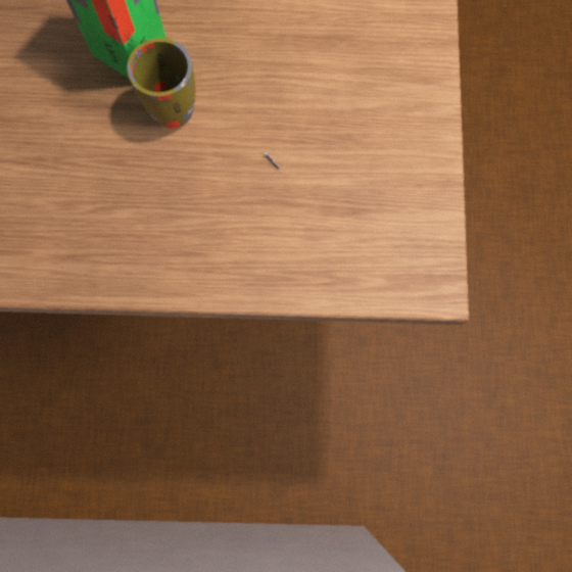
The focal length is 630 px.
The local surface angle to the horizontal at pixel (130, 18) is 90 deg.
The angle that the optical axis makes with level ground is 78 deg.
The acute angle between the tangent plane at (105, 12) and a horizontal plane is 90 deg.
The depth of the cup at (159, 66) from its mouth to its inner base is 8.6 cm.
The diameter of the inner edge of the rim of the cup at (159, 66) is 5.7 cm.
